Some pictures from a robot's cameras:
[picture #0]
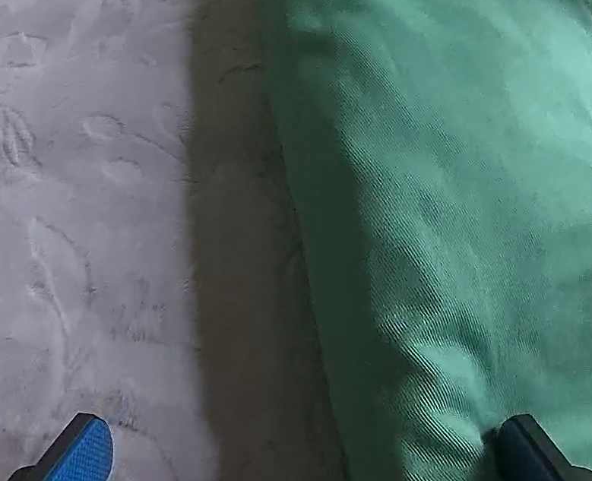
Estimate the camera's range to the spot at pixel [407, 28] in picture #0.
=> It's roughly 140 millimetres from the lens.
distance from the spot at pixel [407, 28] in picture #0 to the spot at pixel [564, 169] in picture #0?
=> Around 68 millimetres.
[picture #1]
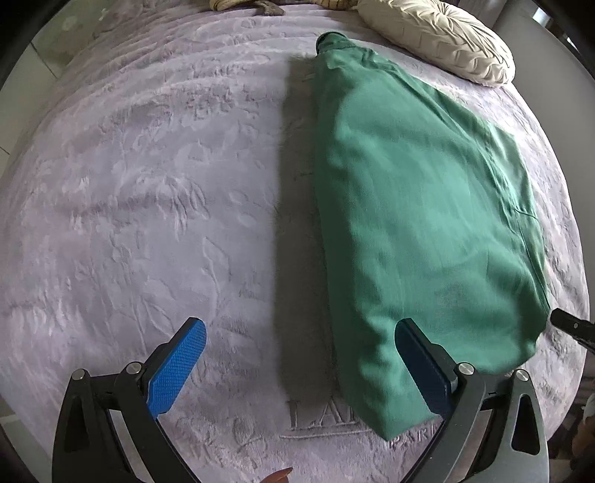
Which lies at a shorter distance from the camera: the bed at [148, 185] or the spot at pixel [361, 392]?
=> The spot at pixel [361, 392], it seems.
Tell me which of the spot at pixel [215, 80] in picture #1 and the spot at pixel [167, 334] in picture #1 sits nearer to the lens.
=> The nearer one is the spot at pixel [167, 334] in picture #1.
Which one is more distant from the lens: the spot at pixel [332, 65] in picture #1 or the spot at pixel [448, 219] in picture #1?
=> The spot at pixel [332, 65] in picture #1 lies farther out.
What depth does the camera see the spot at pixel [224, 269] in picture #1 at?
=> Close to 173 millimetres.
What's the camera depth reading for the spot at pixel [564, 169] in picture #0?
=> That's 132 millimetres.
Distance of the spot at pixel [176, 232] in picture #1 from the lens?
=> The depth is 180 millimetres.
